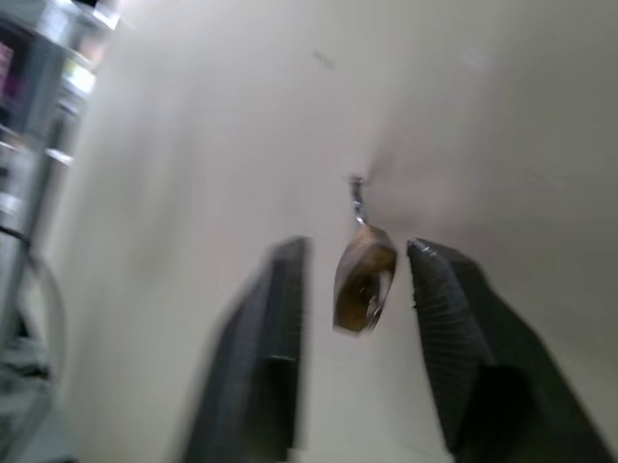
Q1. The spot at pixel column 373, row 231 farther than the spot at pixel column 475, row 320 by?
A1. 3.6 cm

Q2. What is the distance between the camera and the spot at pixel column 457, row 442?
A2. 6.8 cm

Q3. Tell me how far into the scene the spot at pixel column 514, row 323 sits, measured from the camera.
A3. 6.6 cm

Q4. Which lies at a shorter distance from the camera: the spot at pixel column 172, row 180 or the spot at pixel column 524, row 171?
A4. the spot at pixel column 524, row 171

